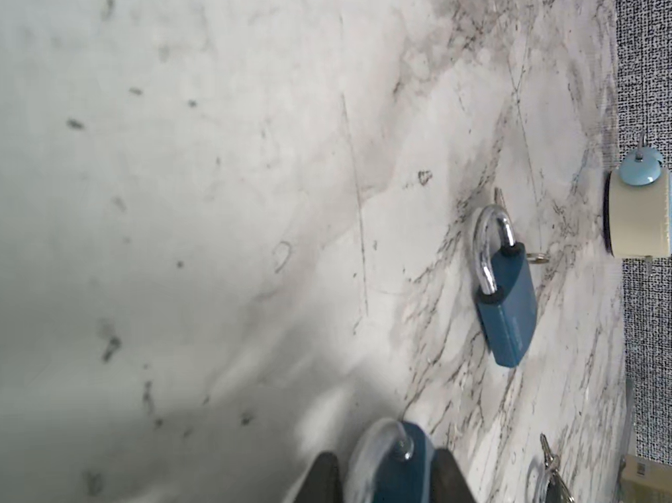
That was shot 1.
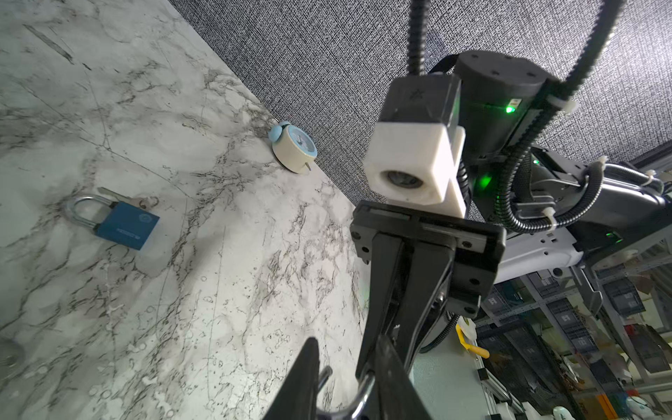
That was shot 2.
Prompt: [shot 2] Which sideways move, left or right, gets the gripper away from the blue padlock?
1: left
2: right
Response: 2

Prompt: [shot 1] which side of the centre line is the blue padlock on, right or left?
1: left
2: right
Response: 2

